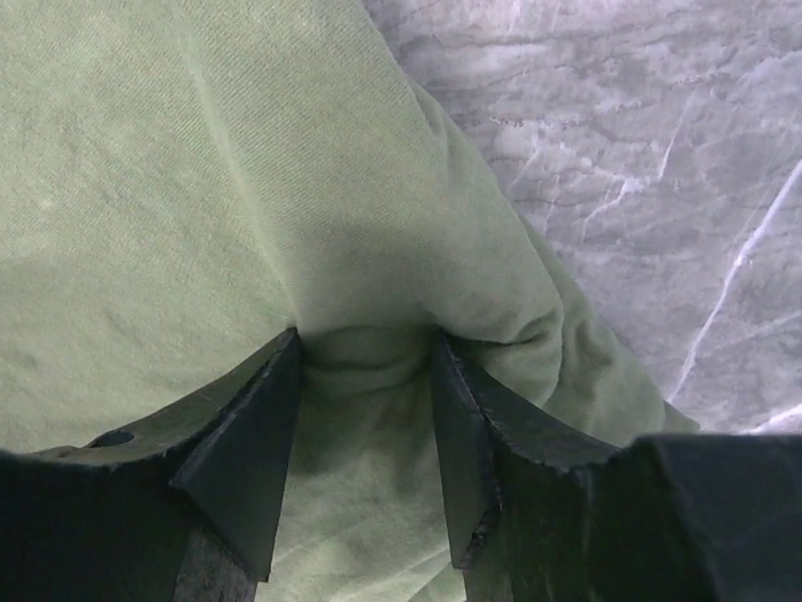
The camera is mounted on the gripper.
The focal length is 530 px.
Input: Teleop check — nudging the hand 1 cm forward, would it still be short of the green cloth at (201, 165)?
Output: yes
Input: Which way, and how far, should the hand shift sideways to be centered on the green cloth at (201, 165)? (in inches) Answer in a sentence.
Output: Taken left-right from the claw, the green cloth at (201, 165) is located 1.7 in to the left.
